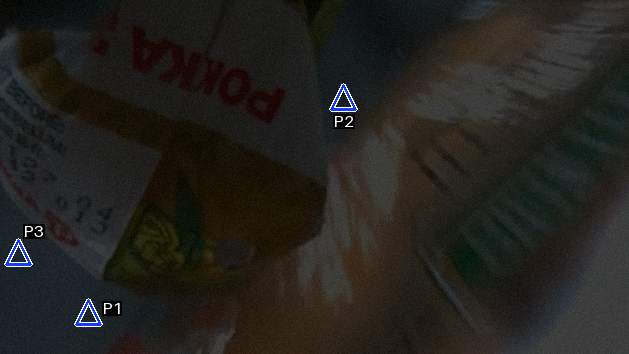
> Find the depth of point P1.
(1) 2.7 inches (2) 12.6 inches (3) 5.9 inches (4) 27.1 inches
3
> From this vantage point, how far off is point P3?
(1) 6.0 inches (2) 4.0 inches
1
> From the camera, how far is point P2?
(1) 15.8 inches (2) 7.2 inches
2
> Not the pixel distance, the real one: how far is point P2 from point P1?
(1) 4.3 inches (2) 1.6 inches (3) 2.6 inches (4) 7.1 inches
1
